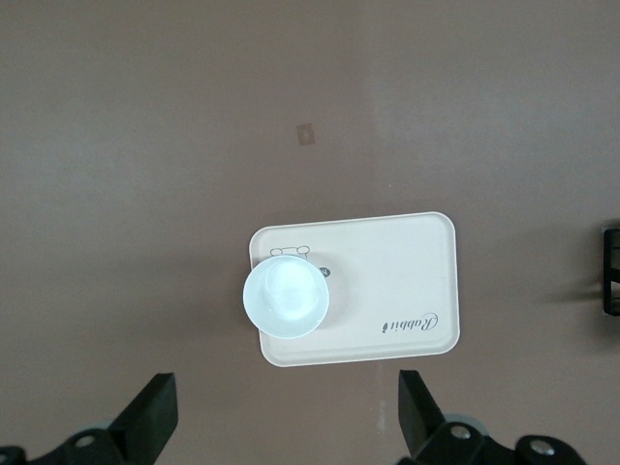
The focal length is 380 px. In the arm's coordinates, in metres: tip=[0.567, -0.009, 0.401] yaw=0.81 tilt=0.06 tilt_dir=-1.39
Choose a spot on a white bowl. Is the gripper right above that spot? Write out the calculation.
White bowl: pixel (285, 290)
Where the gripper would land: (316, 240)
Offset right in the image ~ -0.048 m
Offset up in the image ~ -0.072 m
Image right, in the arm's axes = (cos(yaw), sin(yaw)) = (cos(0.81), sin(0.81)) = (0.689, 0.724)
Image up, in the arm's axes = (-sin(yaw), cos(yaw)) = (-0.724, 0.689)
Move = offset right * image right + offset up * image up = -0.048 * (0.689, 0.724) + (-0.072) * (-0.724, 0.689) = (0.019, -0.084) m
Target = tip + move = (0.567, -0.009) + (0.019, -0.084) = (0.586, -0.093) m
Distance to move = sqrt(0.019**2 + (-0.084)**2) = 0.086 m
Lined up (within 0.02 m)? 0.086 >= 0.02, so no
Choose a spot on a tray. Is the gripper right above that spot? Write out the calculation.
Tray: pixel (388, 266)
Where the gripper would land: (316, 240)
Offset right in the image ~ 0.108 m
Offset up in the image ~ -0.042 m
Image right, in the arm's axes = (cos(yaw), sin(yaw)) = (cos(0.81), sin(0.81)) = (0.689, 0.724)
Image up, in the arm's axes = (-sin(yaw), cos(yaw)) = (-0.724, 0.689)
Move = offset right * image right + offset up * image up = 0.108 * (0.689, 0.724) + (-0.042) * (-0.724, 0.689) = (0.105, 0.049) m
Target = tip + move = (0.567, -0.009) + (0.105, 0.049) = (0.672, 0.040) m
Distance to move = sqrt(0.105**2 + 0.049**2) = 0.116 m
Lined up (within 0.02 m)? 0.116 >= 0.02, so no
